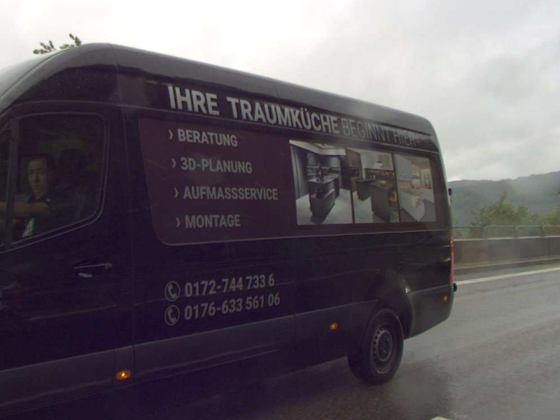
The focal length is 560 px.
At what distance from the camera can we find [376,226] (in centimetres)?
532

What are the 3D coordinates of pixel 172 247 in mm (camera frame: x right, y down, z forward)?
(-658, 226, 3406)

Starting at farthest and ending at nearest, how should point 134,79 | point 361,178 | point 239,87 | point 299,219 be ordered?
1. point 361,178
2. point 299,219
3. point 239,87
4. point 134,79

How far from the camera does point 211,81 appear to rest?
3.80 metres

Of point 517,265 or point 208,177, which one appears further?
point 517,265

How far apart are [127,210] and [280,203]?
1328 millimetres

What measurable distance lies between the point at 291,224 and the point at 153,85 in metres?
1.56

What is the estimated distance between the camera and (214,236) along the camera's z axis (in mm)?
3746

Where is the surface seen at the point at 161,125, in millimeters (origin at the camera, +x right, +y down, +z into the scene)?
(-739, -512, 3466)

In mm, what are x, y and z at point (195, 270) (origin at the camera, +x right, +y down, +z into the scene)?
(-520, 361, 3447)

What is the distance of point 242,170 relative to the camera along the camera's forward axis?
4.04 m

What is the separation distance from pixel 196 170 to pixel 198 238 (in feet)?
1.41

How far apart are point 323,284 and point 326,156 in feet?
3.41

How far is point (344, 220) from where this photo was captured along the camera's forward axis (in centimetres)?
495

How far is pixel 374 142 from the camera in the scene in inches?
210

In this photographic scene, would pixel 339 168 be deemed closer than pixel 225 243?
No

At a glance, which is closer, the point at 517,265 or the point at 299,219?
the point at 299,219

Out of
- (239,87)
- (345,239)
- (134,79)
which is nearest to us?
(134,79)

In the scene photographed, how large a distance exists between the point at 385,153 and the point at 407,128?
0.56 meters

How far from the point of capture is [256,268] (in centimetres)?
386

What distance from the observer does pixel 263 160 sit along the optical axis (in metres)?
4.20

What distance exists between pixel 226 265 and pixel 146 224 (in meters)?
0.65

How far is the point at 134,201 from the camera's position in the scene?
3.36 m
